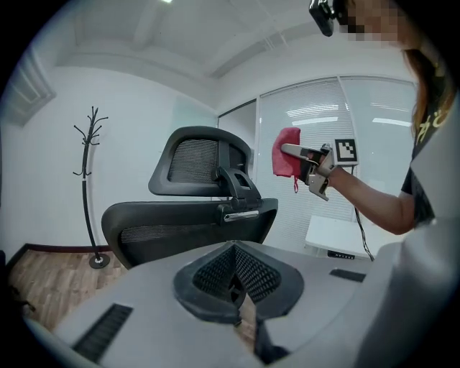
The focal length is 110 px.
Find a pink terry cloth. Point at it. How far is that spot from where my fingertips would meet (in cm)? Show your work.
Where the fingertips would meet: pixel (238, 234), depth ≈ 11.0 cm
Pink terry cloth: pixel (286, 165), depth ≈ 27.7 cm
Forward = object depth - fingertip depth = 27.7 - 11.0 = 16.7 cm
Right of the fingertips ≈ 14.5 cm
Down from the fingertips ≈ -10.7 cm
Straight-line distance = √(forward² + right² + down²) = √(16.7² + 14.5² + (-10.7)²) = 24.6 cm
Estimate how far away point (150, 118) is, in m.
1.173
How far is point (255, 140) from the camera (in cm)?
140.0
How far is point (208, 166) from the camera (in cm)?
27.8
